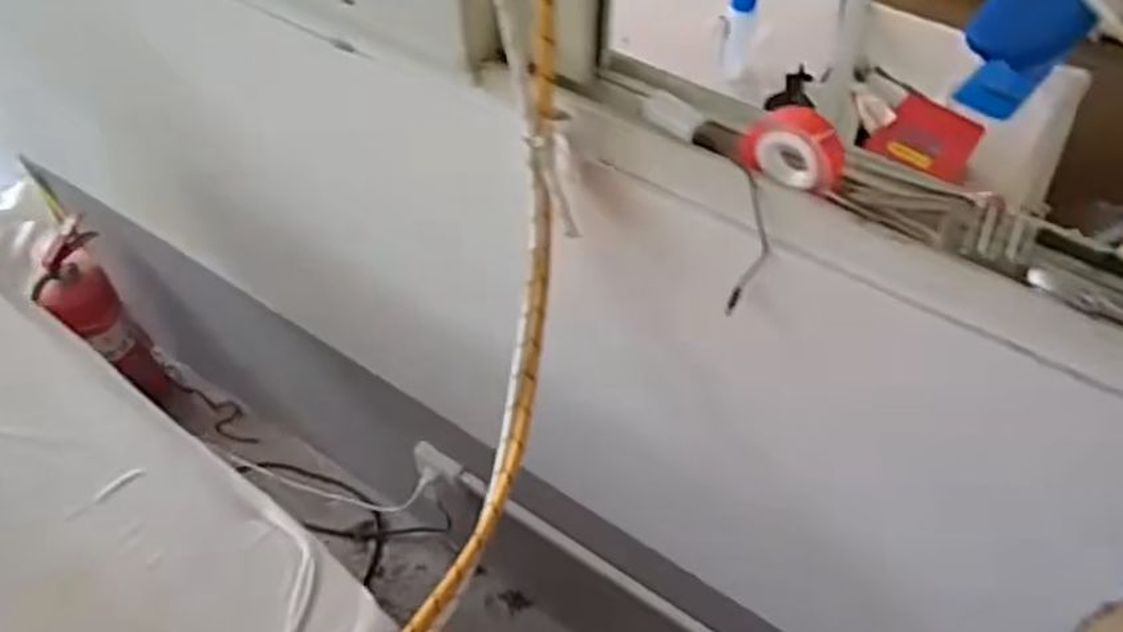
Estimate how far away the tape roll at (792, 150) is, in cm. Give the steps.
Endpoints: (739, 149), (844, 149)
Actual size ≈ 7.6 cm
Size in the image = 844 − 739 = 105 px
Focal length ≈ 860 px
Depth = focal length × actual size / size in the image = 860 × 7.6 / 105 = 62.2 cm
